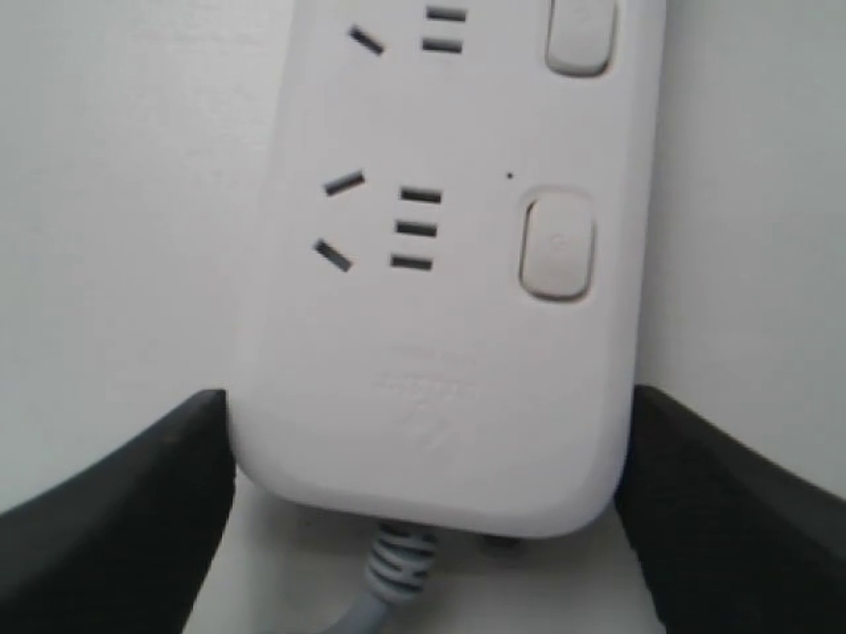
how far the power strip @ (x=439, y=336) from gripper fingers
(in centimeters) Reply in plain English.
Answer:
The straight-line distance between the gripper tips and the power strip @ (x=439, y=336) is 2.6 centimeters.
